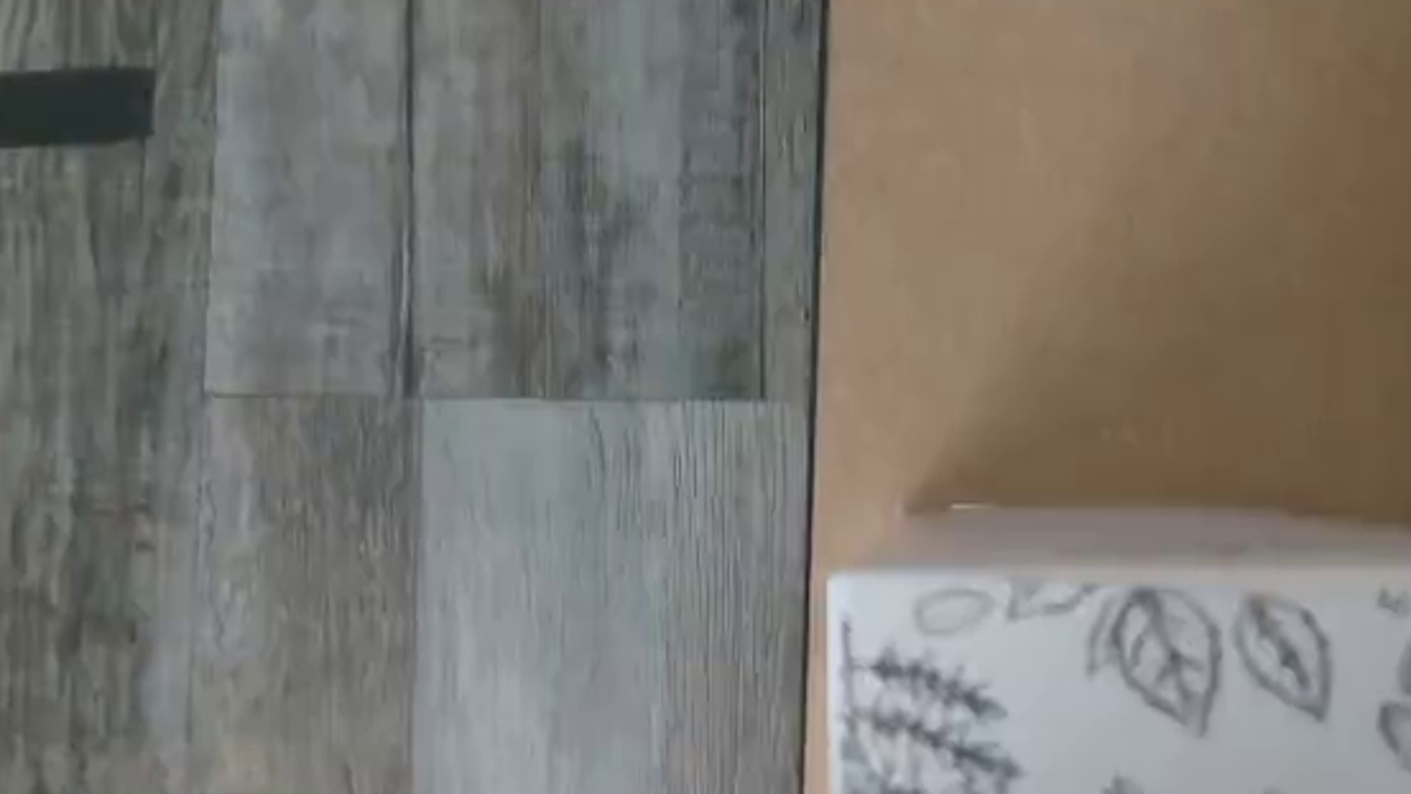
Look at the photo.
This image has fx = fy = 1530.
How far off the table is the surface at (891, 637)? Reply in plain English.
It's 18.3 cm up.
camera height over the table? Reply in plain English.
The camera is at 29.1 cm.
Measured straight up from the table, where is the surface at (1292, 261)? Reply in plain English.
Its height is 0.0 cm.
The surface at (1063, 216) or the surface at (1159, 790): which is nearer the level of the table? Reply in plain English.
It's the surface at (1063, 216).
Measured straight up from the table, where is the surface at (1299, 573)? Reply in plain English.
Its height is 18.2 cm.
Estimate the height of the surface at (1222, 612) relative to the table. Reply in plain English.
Its height is 18.4 cm.
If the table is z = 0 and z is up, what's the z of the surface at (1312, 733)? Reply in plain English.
Its height is 18.5 cm.
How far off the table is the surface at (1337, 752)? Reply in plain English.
It's 18.5 cm up.
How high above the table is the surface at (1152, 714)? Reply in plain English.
Its height is 18.5 cm.
